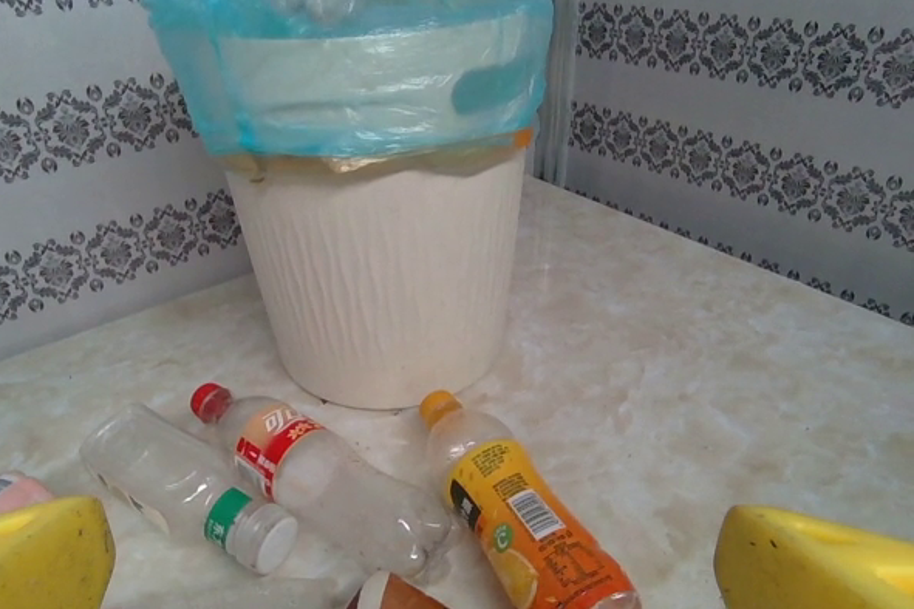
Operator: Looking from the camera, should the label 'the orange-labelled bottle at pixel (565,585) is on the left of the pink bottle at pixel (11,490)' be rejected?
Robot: yes
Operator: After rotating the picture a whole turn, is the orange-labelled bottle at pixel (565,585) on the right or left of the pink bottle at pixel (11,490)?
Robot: right
